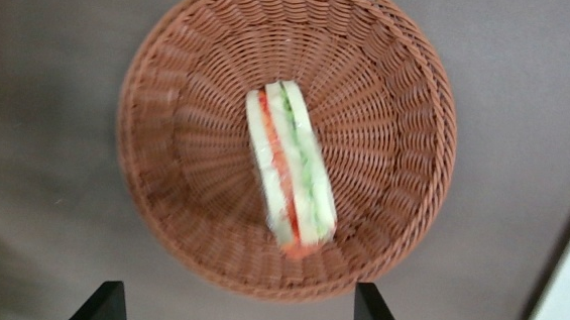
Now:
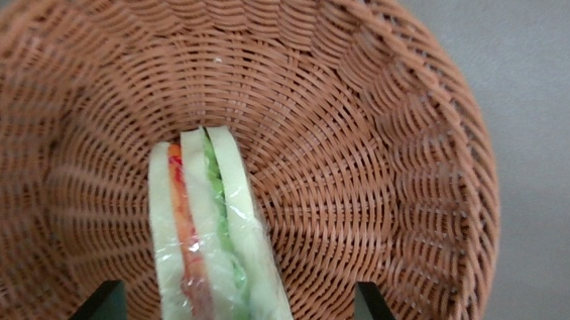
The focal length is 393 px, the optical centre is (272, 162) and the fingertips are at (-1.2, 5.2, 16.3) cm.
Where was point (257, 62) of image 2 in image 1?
[312, 41]
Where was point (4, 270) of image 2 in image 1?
[150, 170]
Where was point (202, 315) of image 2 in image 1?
[284, 175]
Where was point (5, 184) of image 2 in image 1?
[154, 116]
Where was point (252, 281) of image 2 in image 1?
[311, 161]
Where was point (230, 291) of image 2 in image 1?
[299, 165]
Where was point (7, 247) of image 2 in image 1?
[152, 157]
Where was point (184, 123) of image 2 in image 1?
[266, 79]
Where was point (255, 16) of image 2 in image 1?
[313, 13]
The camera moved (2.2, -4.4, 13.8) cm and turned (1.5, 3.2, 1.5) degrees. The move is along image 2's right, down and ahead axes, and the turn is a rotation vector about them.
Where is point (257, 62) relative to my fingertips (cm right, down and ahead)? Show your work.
Same point in image 1: (312, 41)
Lens distortion: small
With the camera's turn undone = (312, 41) rotated by (-1.5, -3.2, -1.5) degrees = (287, 52)
Disparity in x = 287 − 257 = 30 px
Pixels from centre = 287 − 272 = 15 px
Depth = (focal length × move right − pixels from centre × move ahead) / disparity = (393 × 2.2 − 15 × 13.8) / 30 = (864.6 − 207) / 30 = 657.6 / 30 = 21.9 cm
Right of the camera = (x − centre x) × depth / focal length = (257 − 272) × 21.9 / 393 = -0.8 cm
Down from the camera = (y − centre y) × depth / focal length = (62 − 162) × 21.9 / 393 = -5.6 cm
From the fingertips = (right, down, depth) − fingertips = (-0.8, -5.6, 21.9) − (-1.2, 5.2, 16.3) = (0.4, -10.8, 5.6) cm
Would closing now pinch that exact spot? no
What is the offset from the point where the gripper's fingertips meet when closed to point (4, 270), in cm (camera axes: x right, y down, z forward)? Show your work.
Same point in image 1: (150, 170)
Lens distortion: small
With the camera's turn undone = (150, 170) rotated by (-1.5, -3.2, -1.5) degrees = (126, 184)
Disparity in x = 126 − 4 = 122 px
Pixels from centre = 126 − 272 = -146 px
Depth = (focal length × move right − pixels from centre × move ahead) / disparity = (393 × 2.2 − (-146) × 13.8) / 122 = (864.6 − (-2014.8)) / 122 = 2879.4 / 122 = 23.6 cm
Right of the camera = (x − centre x) × depth / focal length = (4 − 272) × 23.6 / 393 = -16.1 cm
Down from the camera = (y − centre y) × depth / focal length = (270 − 162) × 23.6 / 393 = 6.5 cm
From the fingertips = (right, down, depth) − fingertips = (-16.1, 6.5, 23.6) − (-1.2, 5.2, 16.3) = (-14.9, 1.3, 7.3) cm
Would closing now pinch that exact spot? no
